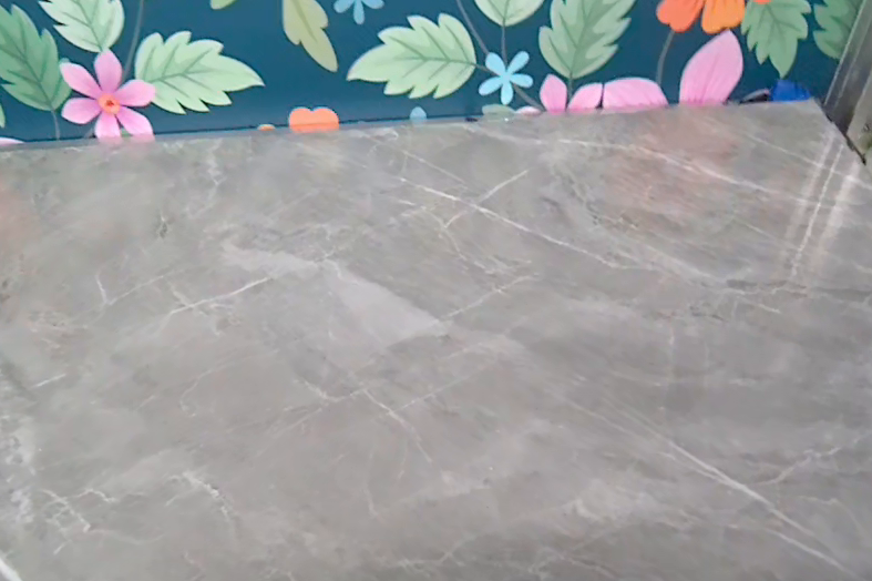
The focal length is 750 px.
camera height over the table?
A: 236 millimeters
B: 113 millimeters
A
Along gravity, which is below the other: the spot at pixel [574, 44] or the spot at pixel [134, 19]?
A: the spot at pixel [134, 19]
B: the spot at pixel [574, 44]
B
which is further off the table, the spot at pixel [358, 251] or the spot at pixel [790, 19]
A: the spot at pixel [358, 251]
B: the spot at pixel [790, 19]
B
